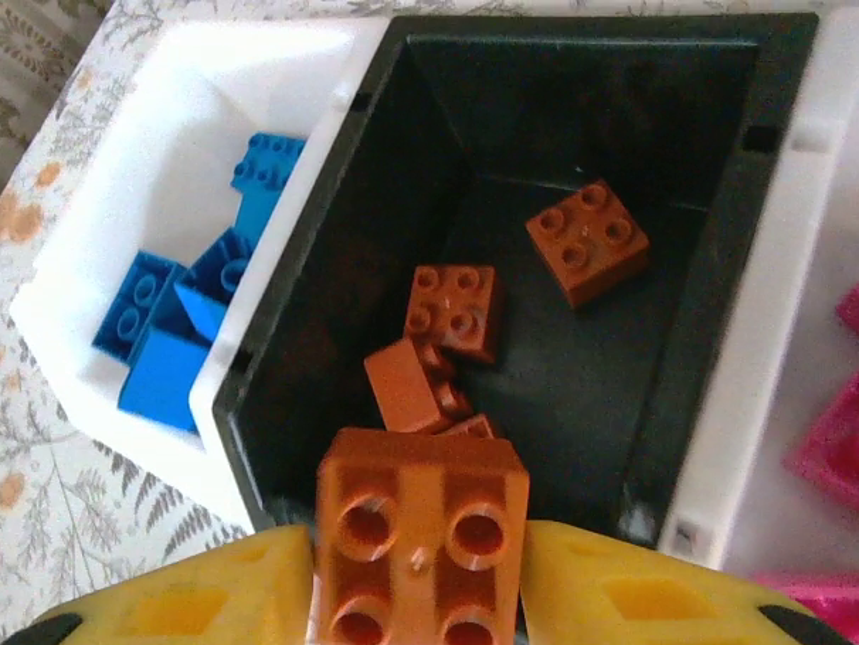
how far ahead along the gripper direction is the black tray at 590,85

Along the tool axis, the black tray at 590,85 sits beyond the tool tip by 110 millimeters.

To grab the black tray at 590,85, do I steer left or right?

Relative to the gripper, the black tray at 590,85 is on the right.

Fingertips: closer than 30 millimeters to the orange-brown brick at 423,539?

Yes.

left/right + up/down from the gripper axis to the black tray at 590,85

In the gripper frame, pointing the fingers straight at the black tray at 590,85 calls for a shift of 53 millimeters right and 71 millimeters up.

